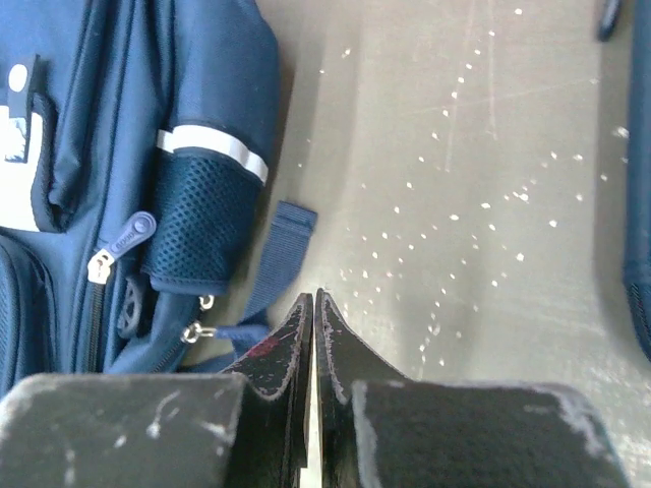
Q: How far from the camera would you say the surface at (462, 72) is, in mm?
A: 216
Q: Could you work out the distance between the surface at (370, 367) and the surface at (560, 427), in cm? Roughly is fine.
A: 5
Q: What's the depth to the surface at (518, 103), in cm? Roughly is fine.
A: 20
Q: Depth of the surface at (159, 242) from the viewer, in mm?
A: 210
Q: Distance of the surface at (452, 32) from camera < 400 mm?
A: Yes.
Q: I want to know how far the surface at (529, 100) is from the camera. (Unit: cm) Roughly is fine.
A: 20
